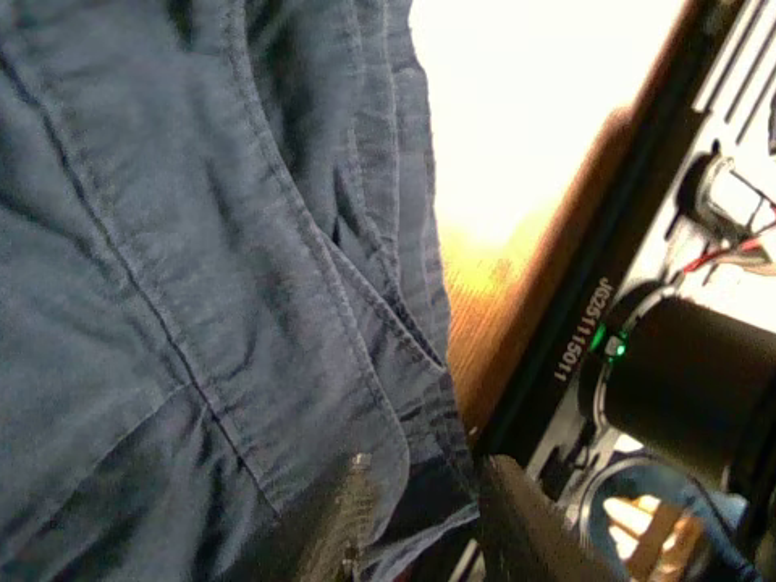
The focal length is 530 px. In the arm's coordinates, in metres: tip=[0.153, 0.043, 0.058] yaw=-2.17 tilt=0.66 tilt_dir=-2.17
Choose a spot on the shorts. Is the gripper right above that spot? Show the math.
Shorts: at (118, 275)
Spot straight below the gripper: (262, 326)
Offset right in the image ≈ -0.032 m
Offset up in the image ≈ 0.024 m
Image right, in the arm's axes = (cos(yaw), sin(yaw)) = (cos(-2.17), sin(-2.17)) = (-0.564, -0.826)
Image up, in the arm's axes = (-sin(yaw), cos(yaw)) = (0.826, -0.564)
Move = offset right * image right + offset up * image up = -0.032 * (-0.564, -0.826) + 0.024 * (0.826, -0.564) = (0.038, 0.013) m
New position = tip + move = (0.153, 0.043) + (0.038, 0.013) = (0.191, 0.056) m
Length of the move = sqrt(0.038^2 + 0.013^2) = 0.040 m
Lined up (within 0.02 m)? 0.040 >= 0.02, so no
